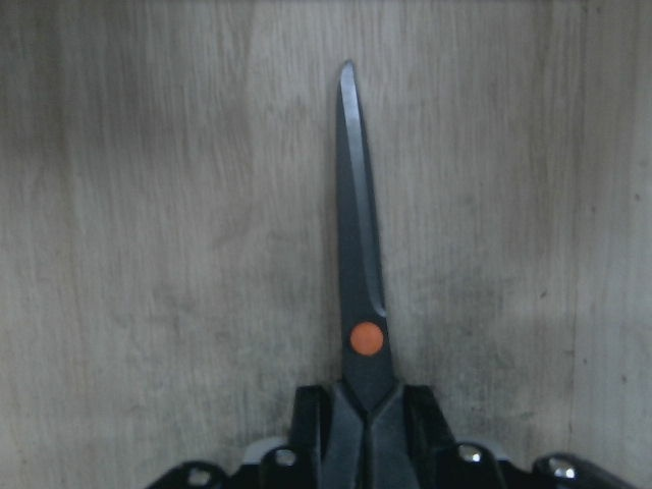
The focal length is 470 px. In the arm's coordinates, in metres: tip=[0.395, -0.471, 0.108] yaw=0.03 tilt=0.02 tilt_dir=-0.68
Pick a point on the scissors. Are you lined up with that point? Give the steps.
Scissors: at (374, 432)
Where the gripper would land: (363, 416)
Gap right in the image ≈ 0.002 m
Gap up in the image ≈ 0.004 m
Image right, in the arm's axes = (cos(yaw), sin(yaw)) = (cos(0.03), sin(0.03)) = (1.000, 0.030)
Image up, in the arm's axes = (-sin(yaw), cos(yaw)) = (-0.030, 1.000)
Move = gap right × image right + gap up × image up = 0.002 × (1.000, 0.030) + 0.004 × (-0.030, 1.000) = (0.002, 0.004) m
Goal = tip + move = (0.395, -0.471) + (0.002, 0.004) = (0.397, -0.467) m
Distance to move = √(0.002² + 0.004²) = 0.004 m
Lined up (within 0.02 m)? 0.004 < 0.02, so yes
